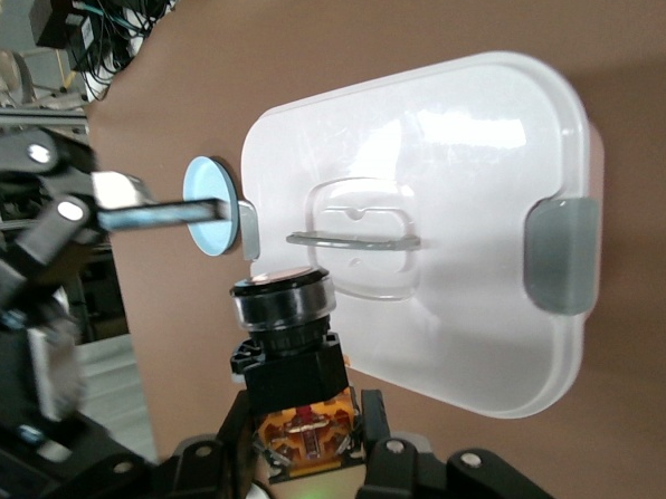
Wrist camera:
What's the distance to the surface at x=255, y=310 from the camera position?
about 0.134 meters
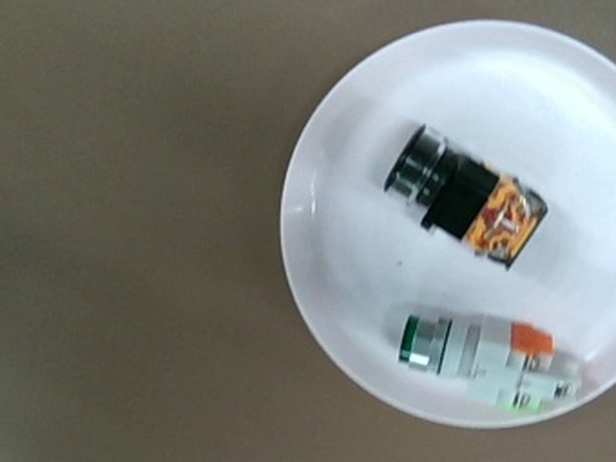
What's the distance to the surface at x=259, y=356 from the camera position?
about 0.368 meters
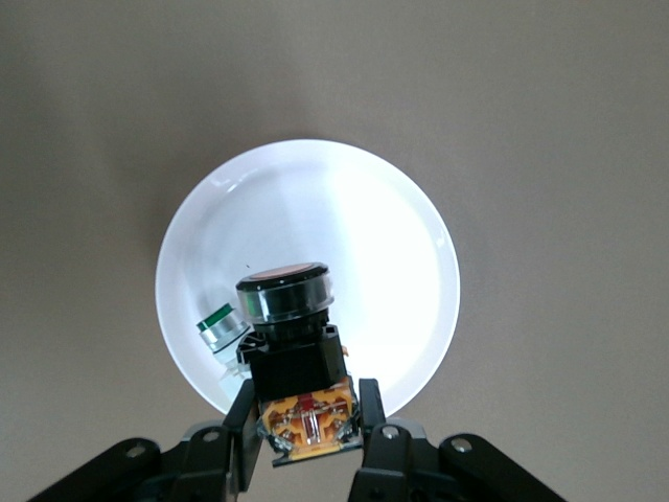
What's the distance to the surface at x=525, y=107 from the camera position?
about 0.253 meters
